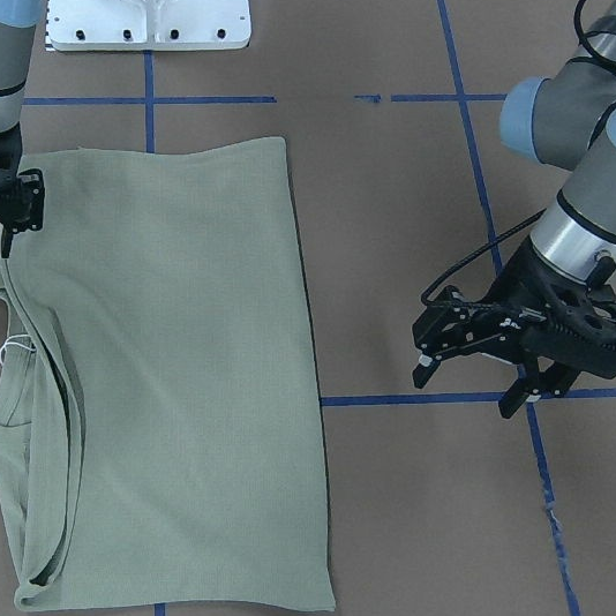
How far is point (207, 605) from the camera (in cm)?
75.2
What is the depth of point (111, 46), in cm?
101.9
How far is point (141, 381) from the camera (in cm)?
83.1
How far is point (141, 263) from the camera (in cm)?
89.4
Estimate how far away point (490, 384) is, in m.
0.86
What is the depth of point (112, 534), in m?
0.77
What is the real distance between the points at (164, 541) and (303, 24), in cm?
69.3
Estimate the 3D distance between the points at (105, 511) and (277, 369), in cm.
23.0
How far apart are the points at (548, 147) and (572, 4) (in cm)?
49.1
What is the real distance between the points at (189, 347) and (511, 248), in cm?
39.8
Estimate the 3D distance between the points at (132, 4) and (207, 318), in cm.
45.4
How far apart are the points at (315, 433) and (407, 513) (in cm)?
12.1
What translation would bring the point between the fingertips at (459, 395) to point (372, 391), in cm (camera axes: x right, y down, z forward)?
-6.5, 0.7, 9.2
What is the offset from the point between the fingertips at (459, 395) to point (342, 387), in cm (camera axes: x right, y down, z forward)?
-9.7, 0.2, 9.3
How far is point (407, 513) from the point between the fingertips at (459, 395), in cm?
13.7
